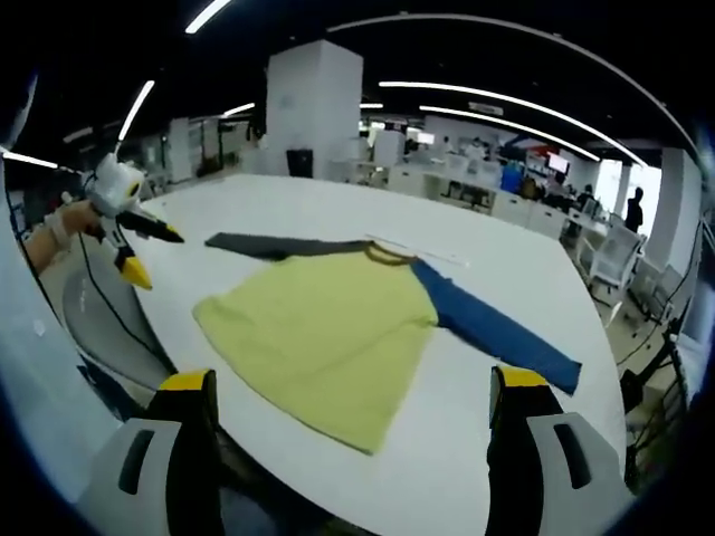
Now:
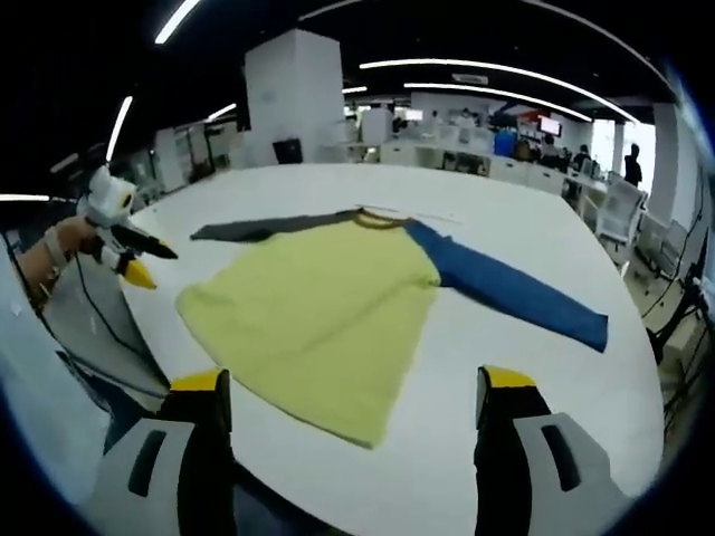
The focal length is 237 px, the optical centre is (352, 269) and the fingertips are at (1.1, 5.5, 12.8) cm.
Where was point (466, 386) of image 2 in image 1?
[453, 413]
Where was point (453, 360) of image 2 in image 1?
[443, 391]
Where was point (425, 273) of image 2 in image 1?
[425, 313]
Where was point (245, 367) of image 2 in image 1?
[263, 381]
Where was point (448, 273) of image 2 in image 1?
[446, 314]
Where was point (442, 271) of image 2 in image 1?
[441, 313]
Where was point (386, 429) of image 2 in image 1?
[384, 441]
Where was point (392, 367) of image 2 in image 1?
[391, 392]
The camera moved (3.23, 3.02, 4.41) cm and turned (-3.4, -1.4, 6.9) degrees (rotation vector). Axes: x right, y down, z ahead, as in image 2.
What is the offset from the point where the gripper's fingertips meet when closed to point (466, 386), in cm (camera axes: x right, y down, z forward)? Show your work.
Match in image 1: (453, 413)
Lens distortion: too large to triangulate
Estimated depth: about 19.3 cm
Right of the camera: about 11.2 cm
Down from the camera: about 11.6 cm
From the fingertips = (right, down, depth) - fingertips = (11.2, 11.6, 19.3) - (1.1, 5.5, 12.8) = (10.1, 6.1, 6.5) cm
Between the fingers? no
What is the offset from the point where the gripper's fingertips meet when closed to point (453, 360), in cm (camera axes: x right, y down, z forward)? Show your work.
Match in image 1: (443, 391)
Lens distortion: too large to triangulate
Estimated depth: about 22.2 cm
Right of the camera: about 10.6 cm
Down from the camera: about 9.7 cm
From the fingertips = (right, down, depth) - fingertips = (10.6, 9.7, 22.2) - (1.1, 5.5, 12.8) = (9.5, 4.2, 9.4) cm
Between the fingers? no
